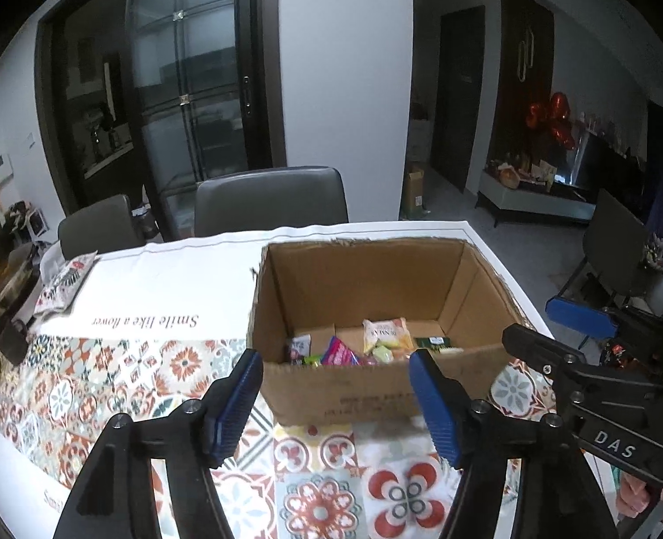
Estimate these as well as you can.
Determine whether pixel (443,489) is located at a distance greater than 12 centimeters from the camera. Yep
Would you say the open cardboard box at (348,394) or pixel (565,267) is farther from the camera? Pixel (565,267)
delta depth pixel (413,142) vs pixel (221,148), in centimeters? 185.1 centimeters
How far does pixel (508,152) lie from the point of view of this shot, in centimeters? 191.7 centimeters
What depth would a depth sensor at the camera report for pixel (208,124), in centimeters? 112.7 centimeters
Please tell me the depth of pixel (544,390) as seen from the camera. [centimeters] 27.1 centimeters
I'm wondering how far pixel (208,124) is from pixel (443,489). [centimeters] 153.3 centimeters
